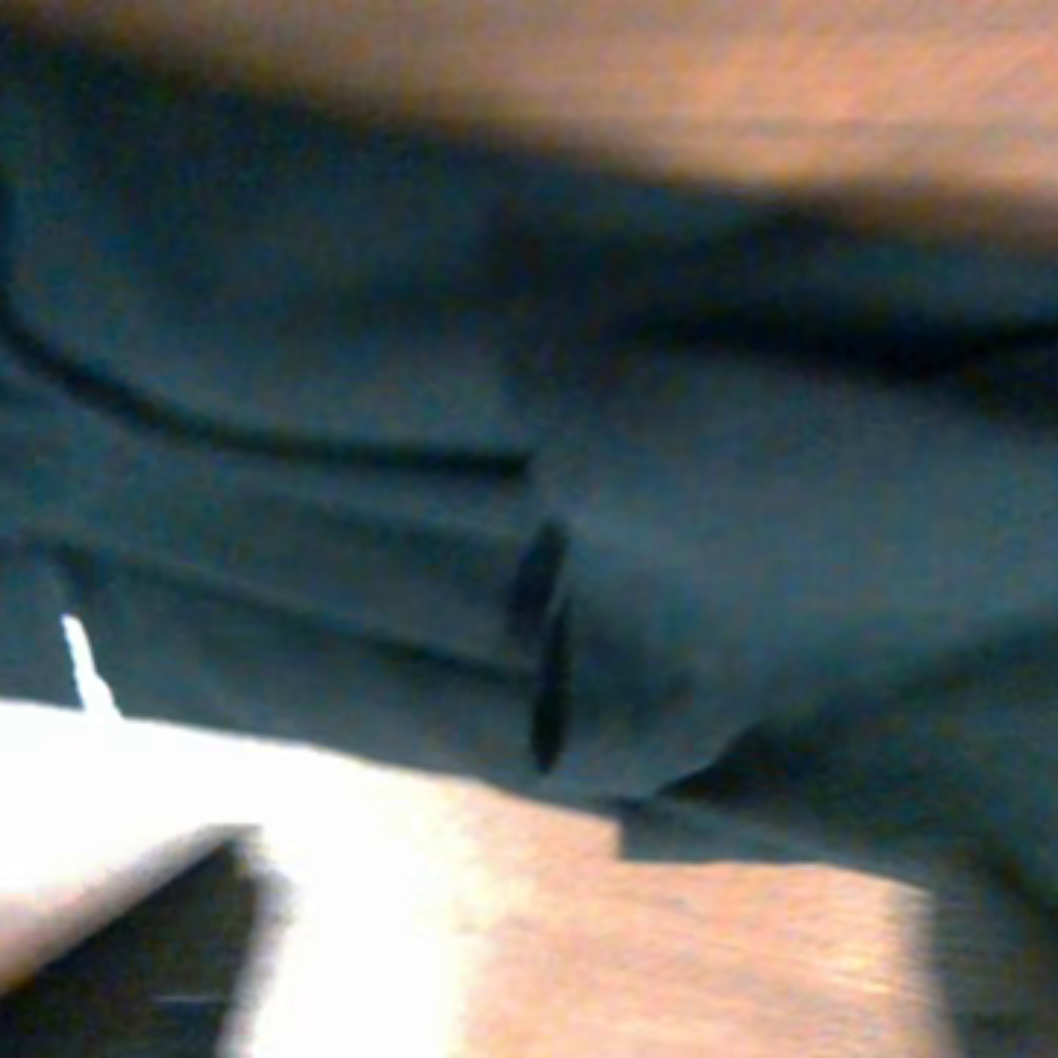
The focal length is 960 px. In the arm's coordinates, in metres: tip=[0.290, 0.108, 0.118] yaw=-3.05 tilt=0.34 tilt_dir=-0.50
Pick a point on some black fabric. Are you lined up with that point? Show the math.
Black fabric: pixel (668, 504)
Going straight down, the gripper lands at: (734, 590)
Gap right in the picture ≈ -0.014 m
Gap up in the picture ≈ 0.016 m
Picture right, in the arm's axes = (cos(yaw), sin(yaw)) = (cos(-3.05), sin(-3.05)) = (-0.996, -0.091)
Picture up, in the arm's axes = (-sin(yaw), cos(yaw)) = (0.091, -0.996)
Move = gap right * picture right + gap up * picture up = -0.014 * (-0.996, -0.091) + 0.016 * (0.091, -0.996) = (0.015, -0.015) m
Target = tip + move = (0.290, 0.108) + (0.015, -0.015) = (0.305, 0.093) m
Length of the move = sqrt(0.015^2 + (-0.015)^2) = 0.021 m
Lined up (within 0.02 m)? 0.021 >= 0.02, so no
